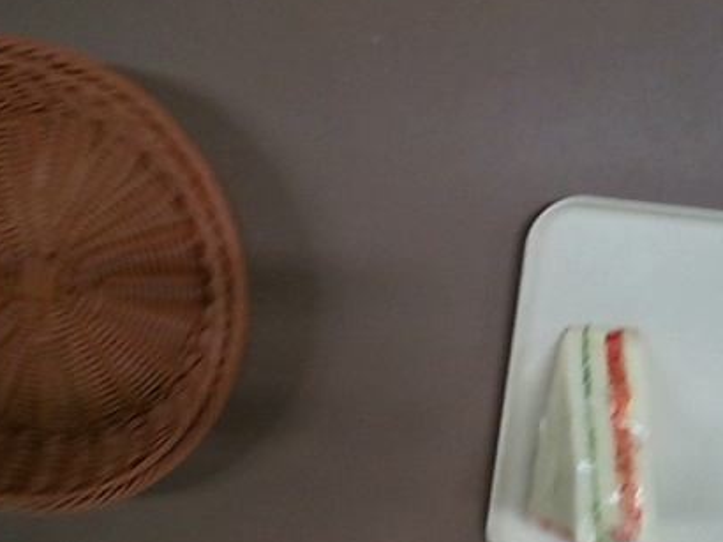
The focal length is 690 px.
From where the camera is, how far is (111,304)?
0.47 meters

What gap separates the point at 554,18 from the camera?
17.10 inches

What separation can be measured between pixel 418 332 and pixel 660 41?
9.49 inches

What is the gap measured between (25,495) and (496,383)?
1.053 ft

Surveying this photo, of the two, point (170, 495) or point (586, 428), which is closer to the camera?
point (586, 428)

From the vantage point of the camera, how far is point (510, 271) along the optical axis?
1.489ft

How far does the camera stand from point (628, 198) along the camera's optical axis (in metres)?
0.44

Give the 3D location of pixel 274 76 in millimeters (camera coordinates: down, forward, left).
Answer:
(-124, 455, 55)

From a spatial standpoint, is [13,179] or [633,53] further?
[13,179]

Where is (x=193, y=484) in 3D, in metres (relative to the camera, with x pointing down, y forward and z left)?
(0.155, 0.492, 0.121)

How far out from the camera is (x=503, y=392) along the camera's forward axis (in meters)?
0.46

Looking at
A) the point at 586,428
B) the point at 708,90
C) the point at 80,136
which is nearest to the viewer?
the point at 586,428

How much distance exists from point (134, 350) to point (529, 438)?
0.28 metres

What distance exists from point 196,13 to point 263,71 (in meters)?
0.06

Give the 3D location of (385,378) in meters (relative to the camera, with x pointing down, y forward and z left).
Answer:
(0.075, 0.470, -0.017)

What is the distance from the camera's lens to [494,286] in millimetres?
456

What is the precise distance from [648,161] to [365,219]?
7.37 inches

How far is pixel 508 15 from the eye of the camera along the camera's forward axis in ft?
1.43

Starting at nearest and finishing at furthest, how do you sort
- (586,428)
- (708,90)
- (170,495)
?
(586,428) → (708,90) → (170,495)

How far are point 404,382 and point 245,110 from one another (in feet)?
0.69

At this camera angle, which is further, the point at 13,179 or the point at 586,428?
the point at 13,179

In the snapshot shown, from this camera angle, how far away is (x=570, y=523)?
38.0 cm

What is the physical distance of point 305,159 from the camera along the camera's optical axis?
459 millimetres
